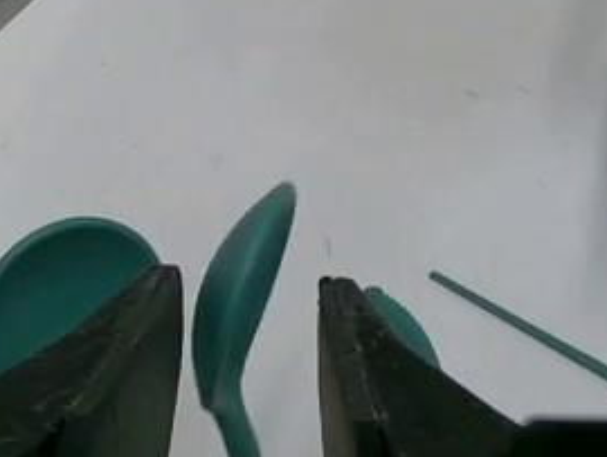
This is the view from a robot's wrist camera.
[request] I'd like to know which is nearer the camera: the spot at <77, 251> or the spot at <536, 113>.
[reply] spot at <77, 251>
[request] From this vantage point, how far off is the spot at <201, 248>? (in m) Leave out the unit.
[reply] 0.468
[request] Is the spot at <129, 178> nearer the camera than the spot at <264, 39>, or is it the reverse?
[reply] spot at <129, 178>
[request] Please estimate how far the spot at <264, 39> lies from the spot at <536, 113>. (in m) Leave out the unit.
[reply] 0.186
[request] Which one is more distant from the lens: the spot at <111, 307> or the spot at <48, 217>?
[reply] spot at <48, 217>
[request] Judging from the image, how far is the spot at <129, 178> from the spot at <201, 248>? (in m) Leave out the unit.
[reply] 0.063
